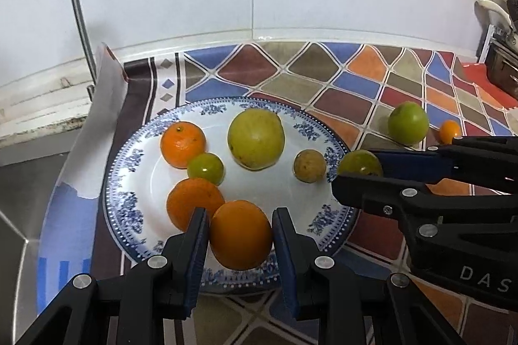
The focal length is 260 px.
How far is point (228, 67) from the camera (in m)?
0.364
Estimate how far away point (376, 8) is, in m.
0.373
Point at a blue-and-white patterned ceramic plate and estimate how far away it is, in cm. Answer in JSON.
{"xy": [140, 179], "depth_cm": 21.1}
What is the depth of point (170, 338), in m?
0.122
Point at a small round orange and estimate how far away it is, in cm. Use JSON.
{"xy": [184, 140], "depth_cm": 21.2}
